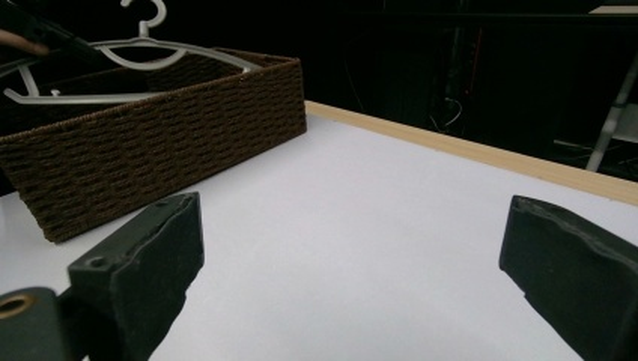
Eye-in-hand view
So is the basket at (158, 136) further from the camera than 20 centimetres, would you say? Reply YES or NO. YES
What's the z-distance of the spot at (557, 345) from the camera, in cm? 22 centimetres.
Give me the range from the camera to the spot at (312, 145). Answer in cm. It's about 51 centimetres away.
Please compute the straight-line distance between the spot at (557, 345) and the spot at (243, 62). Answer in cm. They're about 58 centimetres apart.
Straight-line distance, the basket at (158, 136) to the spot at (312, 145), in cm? I get 22 centimetres.
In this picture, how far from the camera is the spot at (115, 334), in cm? It's about 6 centimetres away.
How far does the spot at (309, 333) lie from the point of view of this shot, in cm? It's 24 centimetres away.
